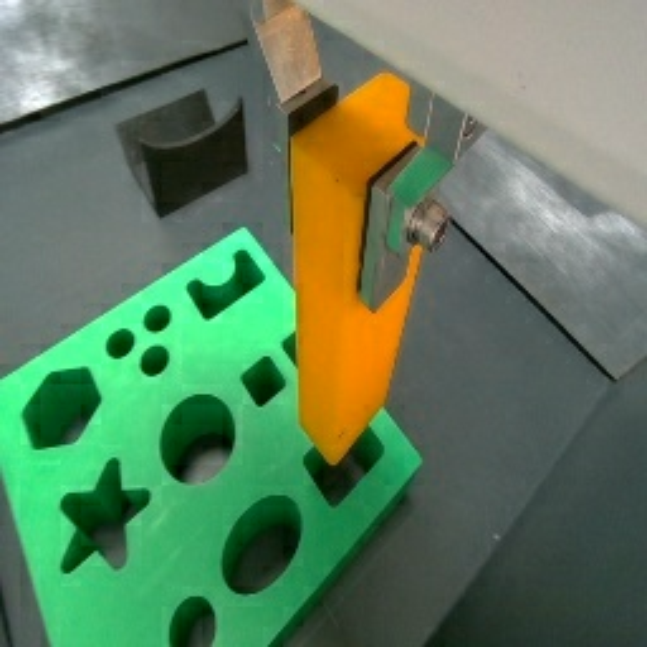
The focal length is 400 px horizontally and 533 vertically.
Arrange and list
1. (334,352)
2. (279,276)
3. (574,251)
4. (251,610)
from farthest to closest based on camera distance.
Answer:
(574,251) → (279,276) → (251,610) → (334,352)

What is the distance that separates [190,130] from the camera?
0.515m

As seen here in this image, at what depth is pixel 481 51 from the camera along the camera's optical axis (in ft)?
0.217

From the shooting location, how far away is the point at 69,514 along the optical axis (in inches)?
10.24

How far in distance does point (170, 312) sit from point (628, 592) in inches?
12.77

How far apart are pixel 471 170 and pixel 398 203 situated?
41.7 centimetres

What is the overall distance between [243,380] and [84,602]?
14.5 centimetres

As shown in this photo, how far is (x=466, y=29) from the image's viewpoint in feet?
0.217

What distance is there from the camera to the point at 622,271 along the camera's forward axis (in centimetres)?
38.8

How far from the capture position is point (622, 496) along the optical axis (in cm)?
24.1

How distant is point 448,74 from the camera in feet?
0.235

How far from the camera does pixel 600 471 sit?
280mm

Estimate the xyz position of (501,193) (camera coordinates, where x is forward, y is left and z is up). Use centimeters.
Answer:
(45.1, -21.3, 11.4)

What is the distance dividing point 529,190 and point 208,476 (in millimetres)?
401

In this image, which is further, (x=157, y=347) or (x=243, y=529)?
(x=157, y=347)

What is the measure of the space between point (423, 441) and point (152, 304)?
248 mm

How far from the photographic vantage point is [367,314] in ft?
0.527

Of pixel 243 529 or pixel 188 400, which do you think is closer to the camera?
pixel 243 529

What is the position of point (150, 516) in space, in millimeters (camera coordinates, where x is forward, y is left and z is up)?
(253, 107, -92)

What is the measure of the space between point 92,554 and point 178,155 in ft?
0.989

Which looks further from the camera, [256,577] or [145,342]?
[145,342]

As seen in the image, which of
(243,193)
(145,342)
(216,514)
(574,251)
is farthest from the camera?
(243,193)

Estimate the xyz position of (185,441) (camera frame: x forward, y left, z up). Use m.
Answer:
(0.321, 0.106, -0.070)
